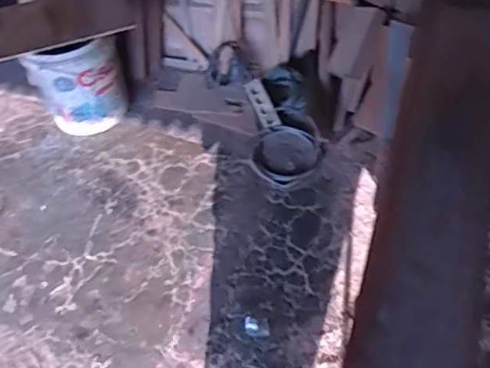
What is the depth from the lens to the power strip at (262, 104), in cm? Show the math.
Opposite edges: (251, 79), (274, 129)
Real span across the line of sight ≈ 19.1 cm
Apparent span = √((274 - 251)² + (129 - 79)²) = 55 px
Focal length ≈ 560 px
Depth = focal length × real span / apparent span = 560 × 19.1 / 55 = 194.5 cm
